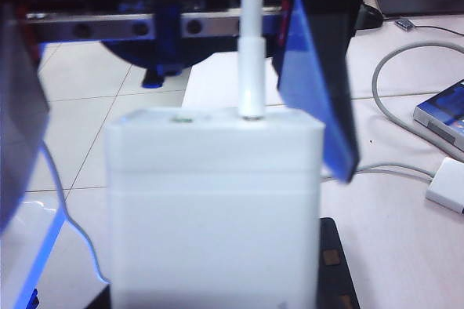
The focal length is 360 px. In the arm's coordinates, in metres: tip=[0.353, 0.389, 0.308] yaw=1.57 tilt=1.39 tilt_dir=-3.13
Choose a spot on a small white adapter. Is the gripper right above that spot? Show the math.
Small white adapter: at (453, 183)
Going straight down, the gripper lands at: (222, 258)
Offset right in the image: about 0.206 m
Offset up in the image: about 0.210 m
Image right, in the arm's axes = (cos(yaw), sin(yaw)) = (cos(1.57), sin(1.57)) = (0.001, 1.000)
Image up, in the arm's axes = (-sin(yaw), cos(yaw)) = (-1.000, 0.001)
Move = offset right * image right + offset up * image up = 0.206 * (0.001, 1.000) + 0.210 * (-1.000, 0.001) = (-0.210, 0.206) m
Target = tip + move = (0.353, 0.389) + (-0.210, 0.206) = (0.143, 0.595) m
Distance to move = sqrt((-0.210)^2 + 0.206^2) = 0.294 m
Lined up (within 0.02 m)? 0.294 >= 0.02, so no
